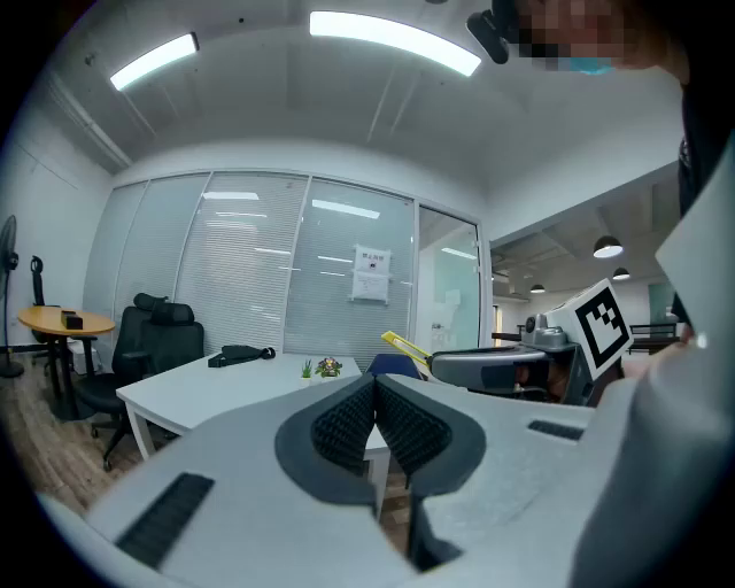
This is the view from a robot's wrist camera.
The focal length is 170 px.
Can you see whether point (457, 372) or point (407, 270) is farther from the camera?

point (407, 270)

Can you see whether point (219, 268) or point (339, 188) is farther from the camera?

point (339, 188)

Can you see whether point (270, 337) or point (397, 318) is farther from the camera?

point (397, 318)

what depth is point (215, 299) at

1.14 meters

